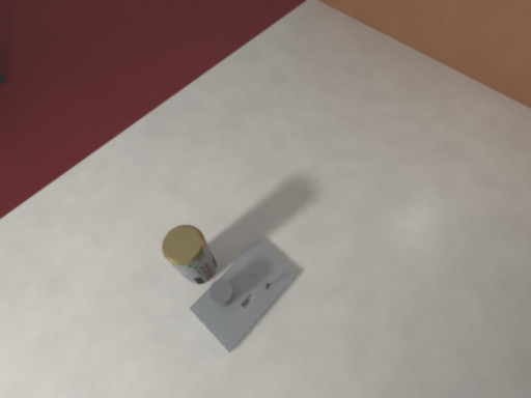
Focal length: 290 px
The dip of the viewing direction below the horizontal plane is 64°.
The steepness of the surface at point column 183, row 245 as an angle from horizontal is 0°.
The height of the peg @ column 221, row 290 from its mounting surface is 4.6 centimetres.
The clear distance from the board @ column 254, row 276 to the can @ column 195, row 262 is 0.9 centimetres.
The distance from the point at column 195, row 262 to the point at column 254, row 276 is 13.6 centimetres.
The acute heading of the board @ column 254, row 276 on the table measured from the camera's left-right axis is 47°.
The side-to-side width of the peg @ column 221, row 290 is 3.2 centimetres.
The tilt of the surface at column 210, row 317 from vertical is 90°.
